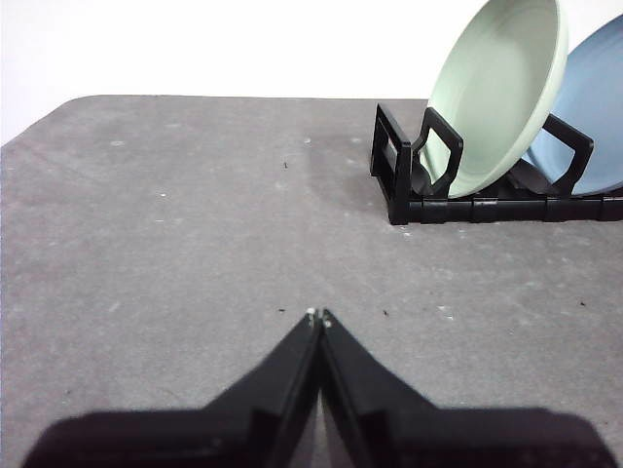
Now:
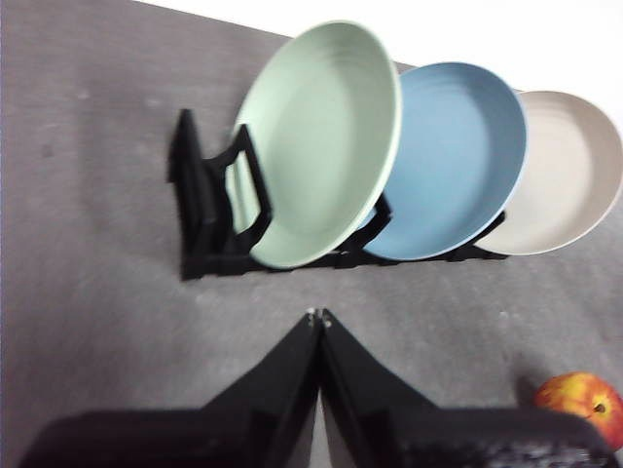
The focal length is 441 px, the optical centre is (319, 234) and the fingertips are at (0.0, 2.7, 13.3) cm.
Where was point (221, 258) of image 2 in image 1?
[422, 204]
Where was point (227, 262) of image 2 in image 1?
[428, 208]
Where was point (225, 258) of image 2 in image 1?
[425, 204]
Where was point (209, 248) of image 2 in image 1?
[409, 193]
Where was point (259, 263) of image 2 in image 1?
[459, 209]
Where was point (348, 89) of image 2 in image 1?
[518, 39]
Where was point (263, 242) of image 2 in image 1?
[459, 183]
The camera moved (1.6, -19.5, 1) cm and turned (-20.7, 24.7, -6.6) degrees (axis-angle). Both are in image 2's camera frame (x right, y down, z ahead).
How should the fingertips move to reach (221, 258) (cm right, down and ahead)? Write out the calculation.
Same point in image 1: (422, 204)
Lens distortion: small
With the camera's turn undone = (422, 204) rotated by (20.7, -24.7, 6.6) degrees = (241, 33)
Shift in y = 33 - 258 = -225 px
Pixels from centre = 33 - 234 = -201 px
Depth = (focal length * move down - pixels from centre * move ahead) / shift = (441 * (-19.5) - (-201) * 1) / (-225) = (-8599.5 - (-201)) / (-225) = -8398.5 / (-225) = 37.3 cm
Right of the camera = (x - centre x) * depth / focal length = (221 - 319) * 37.3 / 441 = -8.3 cm
Down from the camera = (y - centre y) * depth / focal length = (258 - 234) * 37.3 / 441 = 2.0 cm
From the fingertips = (right, down, depth) - fingertips = (-8.3, 2.0, 37.3) - (0.0, 2.7, 13.3) = (-8.3, -0.7, 24.0) cm
Between the fingers? no
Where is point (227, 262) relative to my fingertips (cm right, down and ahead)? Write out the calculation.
Same point in image 1: (428, 208)
Lens distortion: small
With the camera's turn undone = (428, 208) rotated by (20.7, -24.7, 6.6) degrees = (246, 39)
Shift in y = 39 - 262 = -223 px
Pixels from centre = 39 - 234 = -195 px
Depth = (focal length * move down - pixels from centre * move ahead) / shift = (441 * (-19.5) - (-195) * 1) / (-223) = (-8599.5 - (-195)) / (-223) = -8404.5 / (-223) = 37.7 cm
Right of the camera = (x - centre x) * depth / focal length = (227 - 319) * 37.7 / 441 = -7.9 cm
Down from the camera = (y - centre y) * depth / focal length = (262 - 234) * 37.7 / 441 = 2.4 cm
From the fingertips = (right, down, depth) - fingertips = (-7.9, 2.4, 37.7) - (0.0, 2.7, 13.3) = (-7.9, -0.3, 24.4) cm
Between the fingers? no
